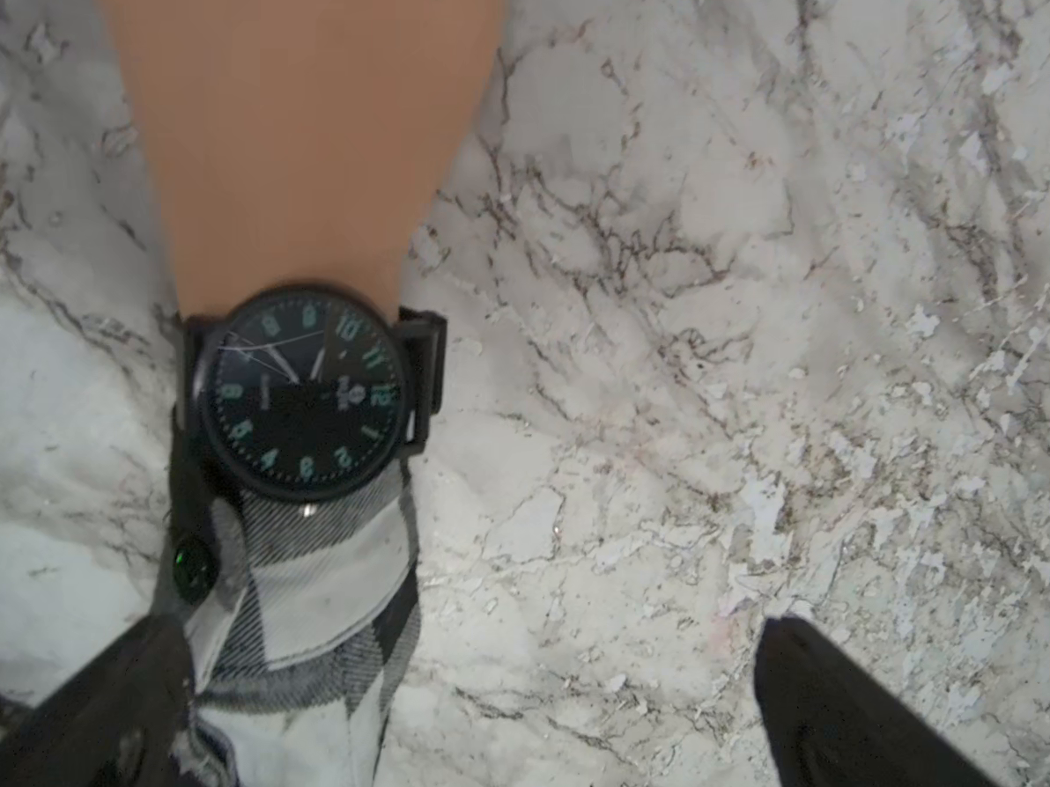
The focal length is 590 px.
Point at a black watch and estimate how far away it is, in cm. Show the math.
Position in the image: (313, 385)
Edge pixels: (183, 385), (439, 404)
Apparent span = sqrt((439 - 183)**2 + (404 - 385)**2) = 257 px
Actual span ~ 5.2 cm
Distance from the camera = focal length * actual span / apparent span = 590 * 5.2 / 257 = 11.9 cm
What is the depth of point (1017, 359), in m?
0.250
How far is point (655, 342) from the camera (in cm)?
19.8
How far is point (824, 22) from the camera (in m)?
0.192
